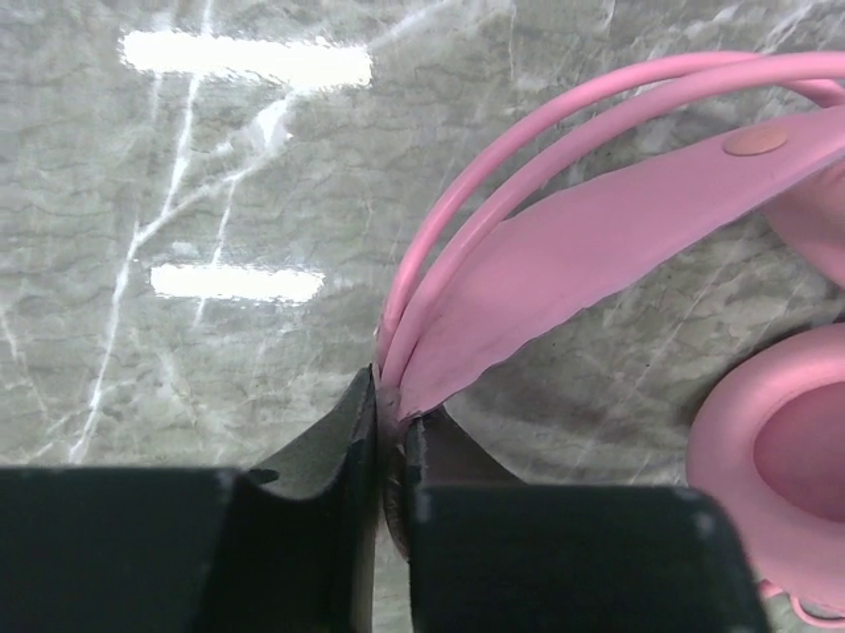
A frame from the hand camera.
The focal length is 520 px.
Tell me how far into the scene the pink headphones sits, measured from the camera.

4.5 in, roughly.

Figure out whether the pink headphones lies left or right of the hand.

That's right.

